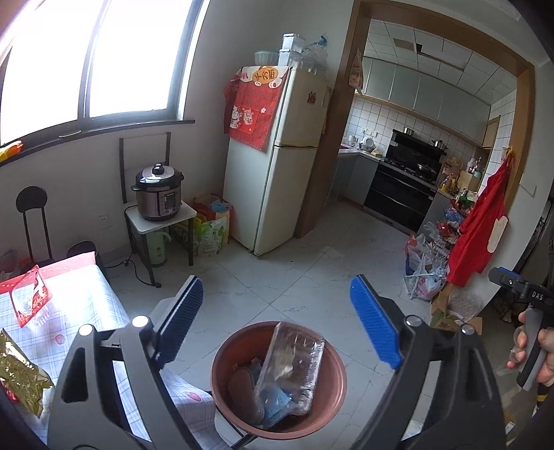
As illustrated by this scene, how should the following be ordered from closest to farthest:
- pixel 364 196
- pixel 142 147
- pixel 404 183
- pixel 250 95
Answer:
pixel 142 147
pixel 250 95
pixel 404 183
pixel 364 196

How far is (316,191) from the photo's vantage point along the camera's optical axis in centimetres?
184.8

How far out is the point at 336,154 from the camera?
183.4 centimetres

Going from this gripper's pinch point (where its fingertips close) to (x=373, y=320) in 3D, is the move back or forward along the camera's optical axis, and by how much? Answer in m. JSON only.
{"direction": "back", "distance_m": 0.045}

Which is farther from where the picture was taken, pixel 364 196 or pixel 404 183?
pixel 364 196

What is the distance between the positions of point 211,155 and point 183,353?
1404 millimetres

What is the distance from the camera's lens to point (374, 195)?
9.312 ft

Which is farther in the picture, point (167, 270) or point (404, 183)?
point (404, 183)

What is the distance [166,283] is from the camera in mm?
1223

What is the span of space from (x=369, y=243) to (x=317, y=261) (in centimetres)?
81.7

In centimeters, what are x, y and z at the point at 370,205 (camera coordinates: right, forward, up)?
(136.9, 292.0, 24.0)

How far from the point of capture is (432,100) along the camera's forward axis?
2.015m

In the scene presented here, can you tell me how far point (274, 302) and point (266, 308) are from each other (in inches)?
3.22

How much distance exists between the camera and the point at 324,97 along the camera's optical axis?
129.6 cm

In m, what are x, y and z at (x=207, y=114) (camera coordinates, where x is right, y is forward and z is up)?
(-0.509, 1.367, 0.788)

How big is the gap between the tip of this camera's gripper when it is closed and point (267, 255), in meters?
1.616

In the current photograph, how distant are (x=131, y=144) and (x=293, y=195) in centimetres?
121.7

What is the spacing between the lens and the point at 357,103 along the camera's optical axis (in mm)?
3002

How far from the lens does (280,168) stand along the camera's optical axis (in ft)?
4.396

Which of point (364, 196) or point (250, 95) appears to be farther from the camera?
point (364, 196)

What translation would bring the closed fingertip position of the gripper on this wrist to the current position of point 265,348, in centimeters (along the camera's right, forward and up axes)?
(-2.6, 29.8, -25.5)

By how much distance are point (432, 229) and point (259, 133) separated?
2.226 meters

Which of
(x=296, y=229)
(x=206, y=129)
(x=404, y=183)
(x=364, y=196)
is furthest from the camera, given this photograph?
(x=364, y=196)

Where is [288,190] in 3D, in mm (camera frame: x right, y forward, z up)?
(80, 1548, 228)

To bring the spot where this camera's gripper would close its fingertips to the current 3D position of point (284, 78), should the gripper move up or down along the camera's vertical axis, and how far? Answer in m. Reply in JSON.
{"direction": "up", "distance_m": 0.879}

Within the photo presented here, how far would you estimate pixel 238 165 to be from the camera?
1.495 m

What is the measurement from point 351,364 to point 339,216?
1946mm
